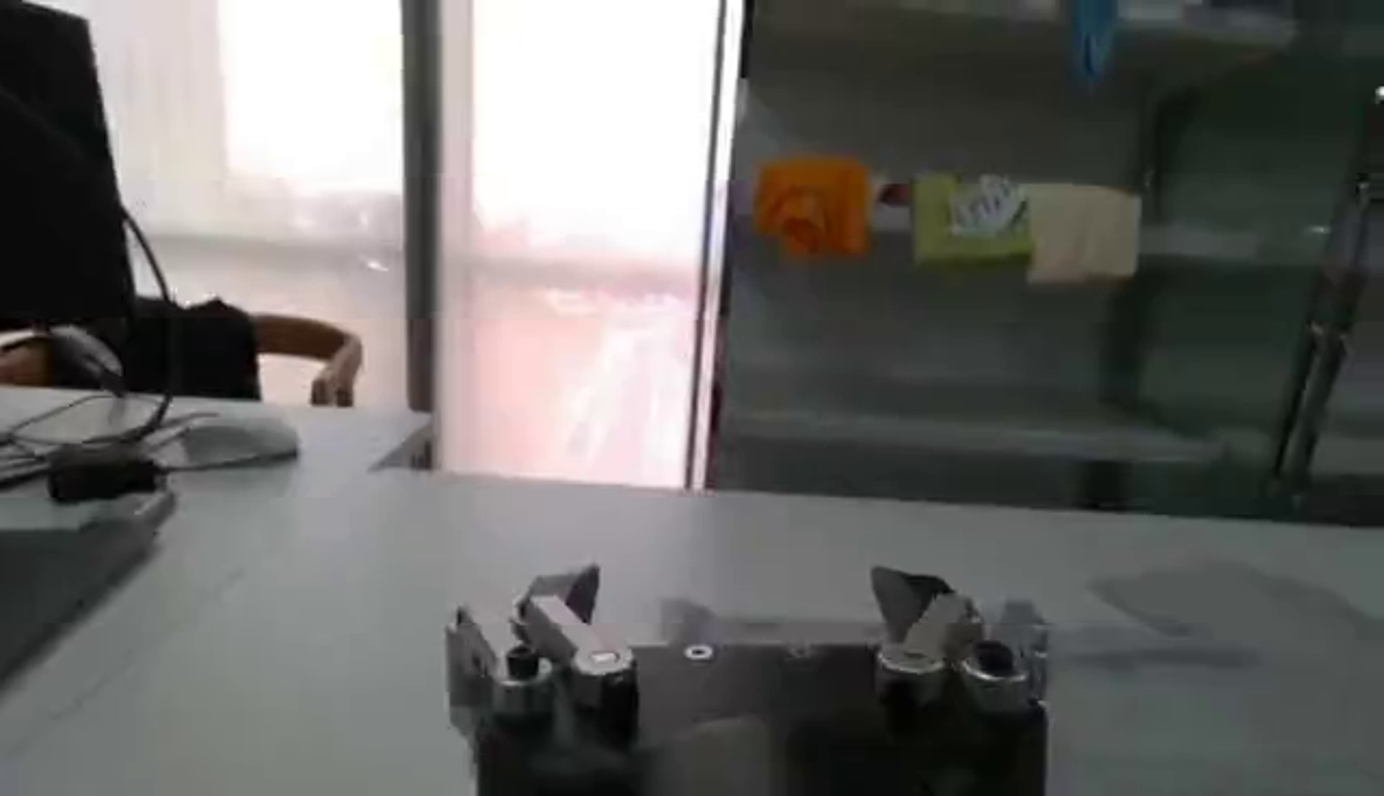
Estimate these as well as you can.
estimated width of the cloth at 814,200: 19cm
